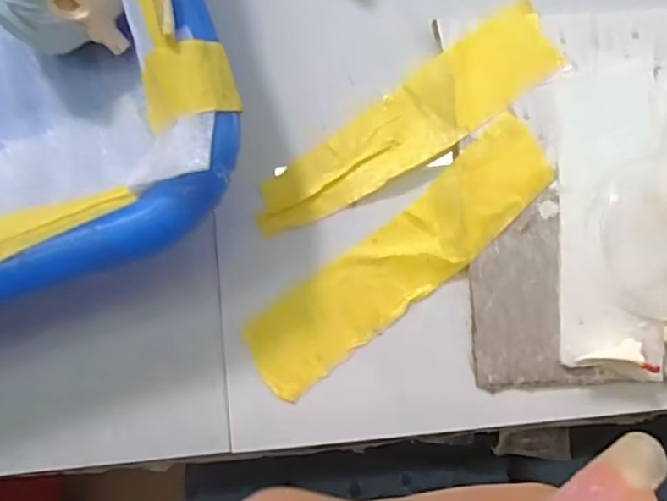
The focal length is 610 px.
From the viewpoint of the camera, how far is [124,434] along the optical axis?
14.5cm

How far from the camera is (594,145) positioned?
0.465 feet

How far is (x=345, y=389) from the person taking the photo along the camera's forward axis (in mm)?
144

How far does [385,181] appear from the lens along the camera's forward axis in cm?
14.7

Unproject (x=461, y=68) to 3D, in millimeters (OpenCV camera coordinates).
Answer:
(31, -45, 146)

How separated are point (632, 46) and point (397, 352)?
9.5 cm

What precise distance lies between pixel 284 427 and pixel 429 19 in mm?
106

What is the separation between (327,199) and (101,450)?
8.0cm

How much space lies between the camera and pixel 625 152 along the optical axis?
14.1 cm

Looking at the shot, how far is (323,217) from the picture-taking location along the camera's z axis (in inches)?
5.86

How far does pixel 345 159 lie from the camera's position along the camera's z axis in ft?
0.492

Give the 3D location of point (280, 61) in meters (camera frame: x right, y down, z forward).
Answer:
(-0.013, -0.048, 0.152)

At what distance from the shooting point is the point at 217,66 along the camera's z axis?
0.125m

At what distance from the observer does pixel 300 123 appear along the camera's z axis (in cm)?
15.1

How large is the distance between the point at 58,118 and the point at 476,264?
0.108 m

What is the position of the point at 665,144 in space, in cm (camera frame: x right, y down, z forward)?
(7.9, -2.5, 14.0)

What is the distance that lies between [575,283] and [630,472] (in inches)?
2.84
